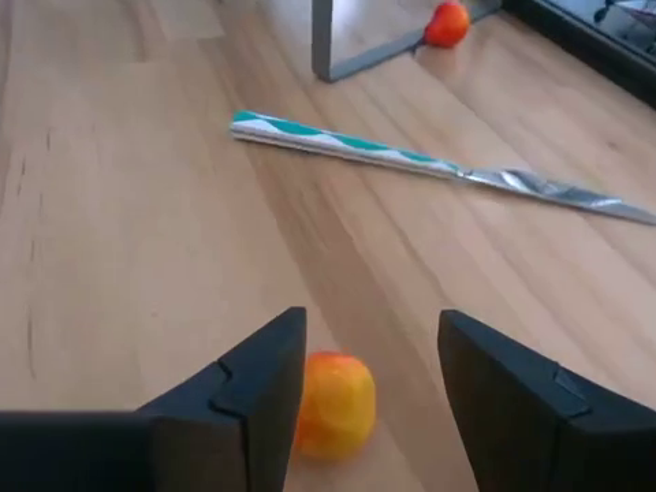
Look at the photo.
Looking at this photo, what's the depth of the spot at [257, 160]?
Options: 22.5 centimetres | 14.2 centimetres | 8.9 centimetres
22.5 centimetres
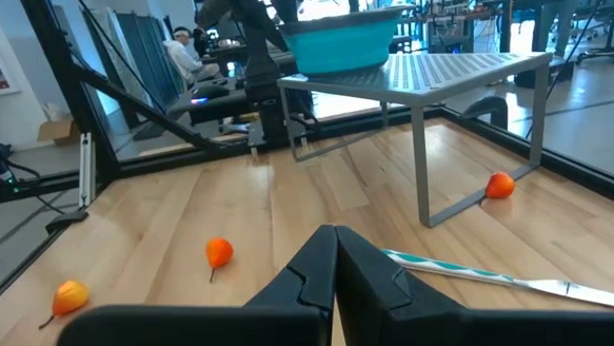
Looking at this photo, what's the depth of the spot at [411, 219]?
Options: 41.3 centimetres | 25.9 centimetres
41.3 centimetres
